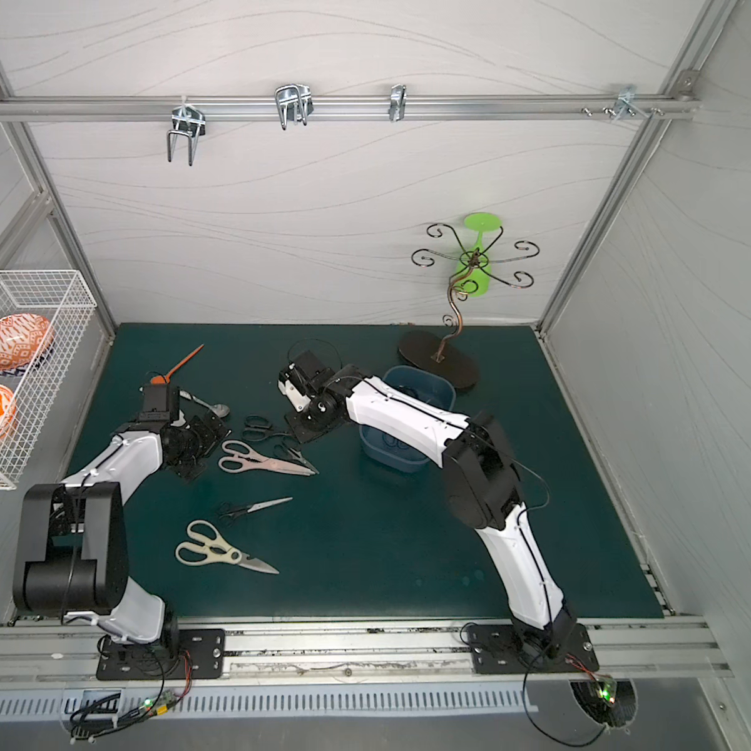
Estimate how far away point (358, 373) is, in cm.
72.0
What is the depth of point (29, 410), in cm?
63.3
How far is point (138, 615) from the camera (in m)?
0.59
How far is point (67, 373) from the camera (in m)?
0.73
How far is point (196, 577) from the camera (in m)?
0.84
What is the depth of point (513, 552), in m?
0.60
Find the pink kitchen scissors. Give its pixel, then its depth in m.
(238, 457), 0.984 m
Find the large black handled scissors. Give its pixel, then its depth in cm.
(262, 429), 102.9 cm
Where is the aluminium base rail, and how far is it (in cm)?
(4, 653), 76.3 cm
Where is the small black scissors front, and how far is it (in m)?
(228, 513), 0.905 m
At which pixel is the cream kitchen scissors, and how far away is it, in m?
(208, 544), 0.863 m
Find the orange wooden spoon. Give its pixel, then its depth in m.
(186, 359), 1.162 m
